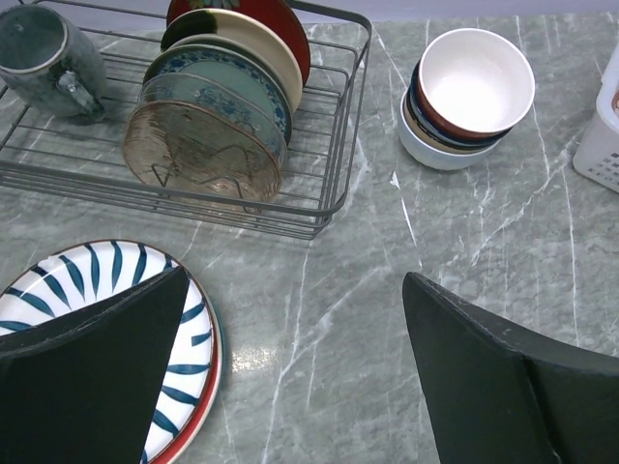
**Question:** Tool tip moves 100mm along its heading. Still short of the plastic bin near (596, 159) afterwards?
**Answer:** yes

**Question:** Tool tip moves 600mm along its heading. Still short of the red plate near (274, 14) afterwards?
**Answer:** no

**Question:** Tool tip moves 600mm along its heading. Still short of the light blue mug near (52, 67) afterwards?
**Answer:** no

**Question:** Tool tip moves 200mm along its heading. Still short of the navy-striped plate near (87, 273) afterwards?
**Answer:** no

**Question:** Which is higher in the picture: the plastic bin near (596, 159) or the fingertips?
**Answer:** the plastic bin near (596, 159)

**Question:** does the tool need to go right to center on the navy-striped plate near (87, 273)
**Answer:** no

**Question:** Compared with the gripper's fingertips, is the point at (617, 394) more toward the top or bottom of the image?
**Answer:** bottom

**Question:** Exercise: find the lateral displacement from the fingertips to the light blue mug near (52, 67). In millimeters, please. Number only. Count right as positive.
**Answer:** -248

